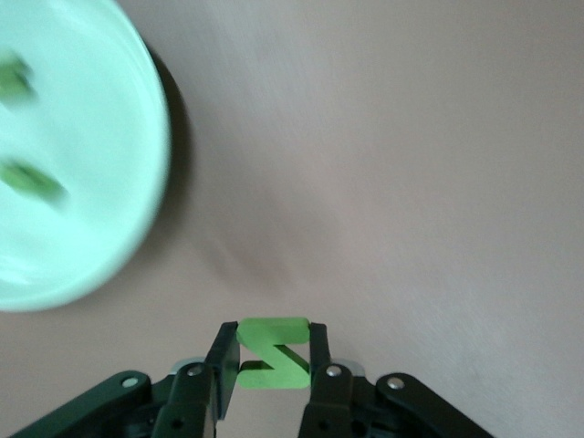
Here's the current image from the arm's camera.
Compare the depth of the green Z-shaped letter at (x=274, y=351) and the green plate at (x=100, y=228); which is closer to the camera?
the green Z-shaped letter

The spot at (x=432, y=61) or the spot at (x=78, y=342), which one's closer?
the spot at (x=432, y=61)

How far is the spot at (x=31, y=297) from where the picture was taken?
around 21.0cm

